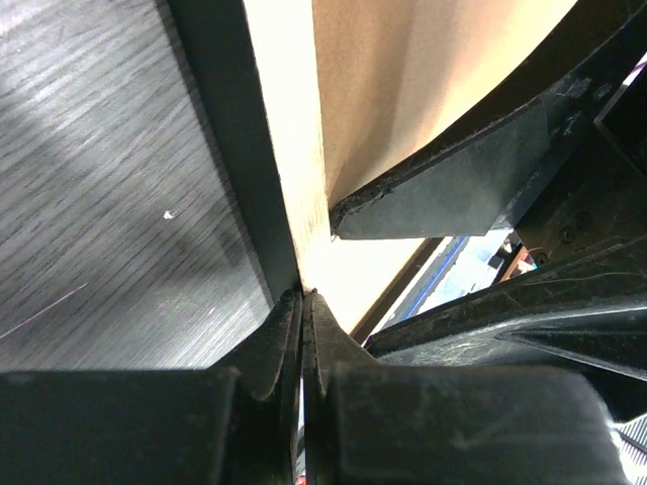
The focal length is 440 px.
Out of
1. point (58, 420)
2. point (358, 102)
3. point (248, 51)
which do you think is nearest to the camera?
point (58, 420)

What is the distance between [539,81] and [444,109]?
77mm

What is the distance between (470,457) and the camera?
3.0 centimetres

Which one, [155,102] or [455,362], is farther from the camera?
[455,362]

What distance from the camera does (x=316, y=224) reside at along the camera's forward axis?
127 millimetres

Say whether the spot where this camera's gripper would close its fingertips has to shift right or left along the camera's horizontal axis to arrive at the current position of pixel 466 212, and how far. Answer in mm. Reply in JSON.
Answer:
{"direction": "right", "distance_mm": 61}

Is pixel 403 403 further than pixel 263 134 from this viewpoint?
No

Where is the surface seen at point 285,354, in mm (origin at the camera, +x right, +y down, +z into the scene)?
(-8, 23, 90)

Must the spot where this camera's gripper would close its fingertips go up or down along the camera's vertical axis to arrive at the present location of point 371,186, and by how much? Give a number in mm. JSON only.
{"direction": "up", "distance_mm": 37}

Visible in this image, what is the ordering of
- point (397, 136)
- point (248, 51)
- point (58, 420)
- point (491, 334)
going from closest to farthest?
point (58, 420) < point (248, 51) < point (491, 334) < point (397, 136)

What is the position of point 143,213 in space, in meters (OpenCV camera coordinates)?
(-0.040, -0.006, 0.096)

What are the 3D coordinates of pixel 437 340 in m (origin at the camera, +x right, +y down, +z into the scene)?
(0.028, 0.024, 0.107)

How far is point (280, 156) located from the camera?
94mm

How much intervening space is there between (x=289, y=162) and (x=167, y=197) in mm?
29

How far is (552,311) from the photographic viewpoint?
0.099m

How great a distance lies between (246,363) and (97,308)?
41 mm

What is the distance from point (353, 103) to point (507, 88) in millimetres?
48

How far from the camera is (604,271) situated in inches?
3.84

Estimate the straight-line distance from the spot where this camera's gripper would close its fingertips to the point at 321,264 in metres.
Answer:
0.014

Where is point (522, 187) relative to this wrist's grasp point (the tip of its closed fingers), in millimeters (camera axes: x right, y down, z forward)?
(79, -38, 8)

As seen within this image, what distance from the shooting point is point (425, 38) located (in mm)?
149

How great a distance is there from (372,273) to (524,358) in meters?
0.132

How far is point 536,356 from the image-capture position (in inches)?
4.72

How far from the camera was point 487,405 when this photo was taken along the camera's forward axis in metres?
0.033

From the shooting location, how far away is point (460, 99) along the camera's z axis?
21.7cm

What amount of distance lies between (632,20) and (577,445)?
0.125 m

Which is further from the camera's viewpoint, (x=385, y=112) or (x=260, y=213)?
(x=385, y=112)
